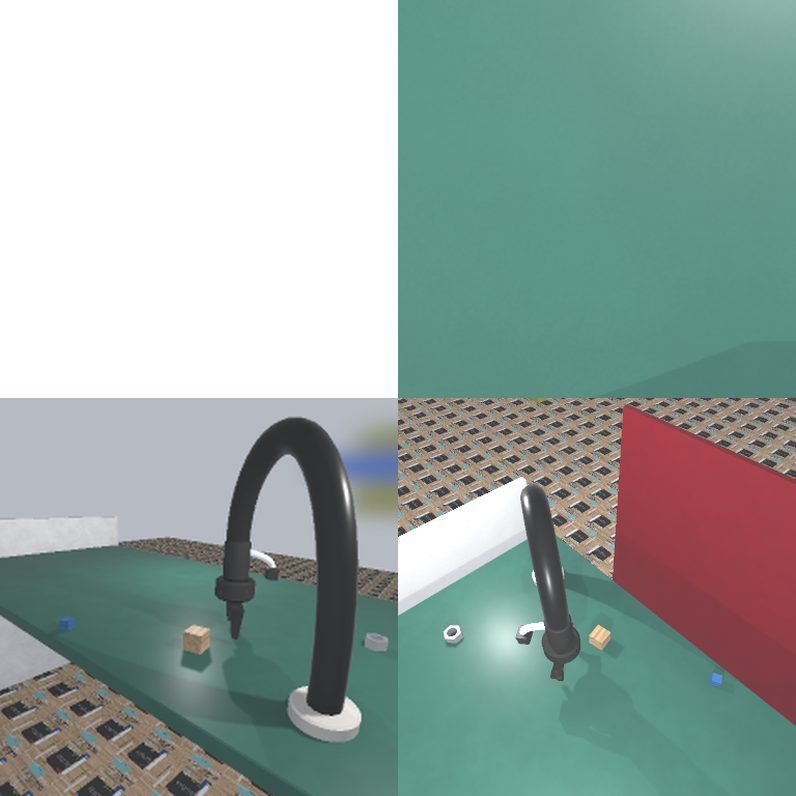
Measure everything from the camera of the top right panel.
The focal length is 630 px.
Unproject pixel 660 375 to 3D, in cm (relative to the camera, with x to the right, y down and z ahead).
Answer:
(1.2, 3.5, 12.5)

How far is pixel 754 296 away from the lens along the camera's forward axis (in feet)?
0.415

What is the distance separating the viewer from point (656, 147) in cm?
12.3

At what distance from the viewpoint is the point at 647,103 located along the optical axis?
12.2cm

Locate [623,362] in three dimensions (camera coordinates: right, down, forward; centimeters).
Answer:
(0.5, 3.2, 12.4)

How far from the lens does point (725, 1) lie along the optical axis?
0.402ft

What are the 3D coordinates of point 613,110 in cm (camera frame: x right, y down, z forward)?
(0.3, -1.7, 12.1)

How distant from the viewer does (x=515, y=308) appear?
0.121 meters

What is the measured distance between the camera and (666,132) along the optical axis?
0.402 ft

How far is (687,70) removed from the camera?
122 mm

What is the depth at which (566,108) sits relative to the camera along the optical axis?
0.120 metres

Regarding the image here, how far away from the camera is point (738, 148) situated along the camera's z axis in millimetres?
124
